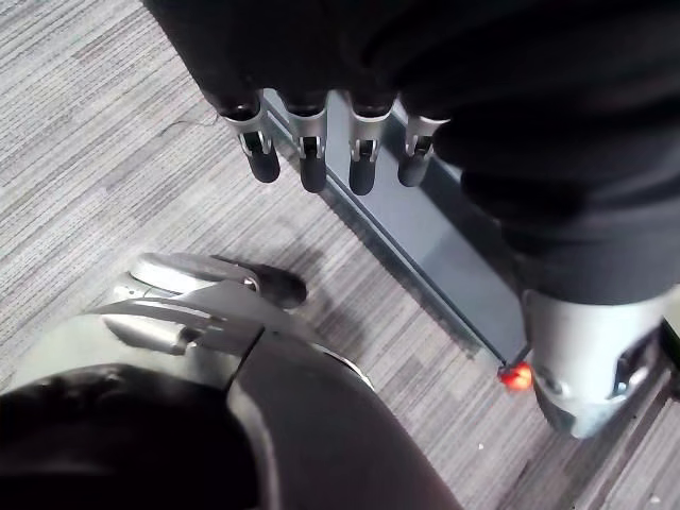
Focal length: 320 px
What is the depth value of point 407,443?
Approx. 14.6 centimeters.
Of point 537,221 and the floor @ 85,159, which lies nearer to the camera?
Point 537,221.
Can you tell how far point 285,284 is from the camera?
Approx. 55.3 centimeters.
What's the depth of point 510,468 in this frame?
Approx. 61.5 centimeters.
